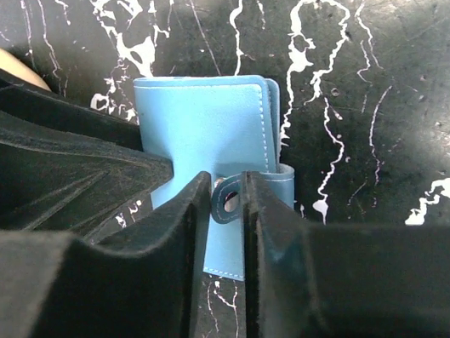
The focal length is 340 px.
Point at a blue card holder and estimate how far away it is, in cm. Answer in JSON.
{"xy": [213, 124], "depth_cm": 15.1}
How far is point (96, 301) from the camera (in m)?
0.040
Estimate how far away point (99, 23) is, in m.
0.191
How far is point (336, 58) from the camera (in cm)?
13.7
